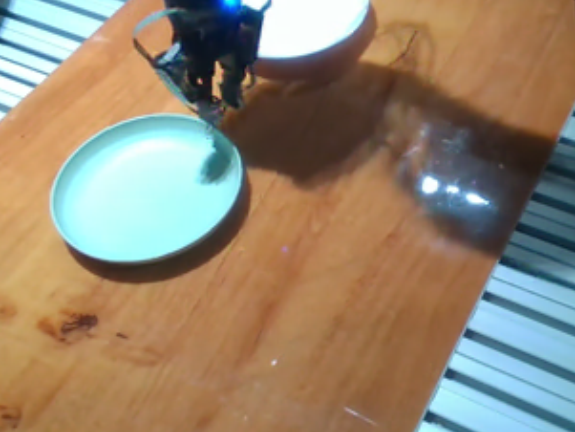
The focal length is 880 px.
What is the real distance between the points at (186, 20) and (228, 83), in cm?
12.4
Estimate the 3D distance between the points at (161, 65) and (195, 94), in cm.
5.9
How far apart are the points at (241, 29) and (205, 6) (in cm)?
10.8
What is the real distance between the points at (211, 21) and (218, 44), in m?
0.06
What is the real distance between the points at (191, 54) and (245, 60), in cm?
8.2
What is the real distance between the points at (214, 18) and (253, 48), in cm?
10.0
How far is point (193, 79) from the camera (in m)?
0.91
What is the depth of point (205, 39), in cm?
86.7
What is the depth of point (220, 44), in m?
0.89
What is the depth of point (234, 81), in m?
0.93
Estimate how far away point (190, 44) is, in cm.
85.4
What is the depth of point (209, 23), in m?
0.83
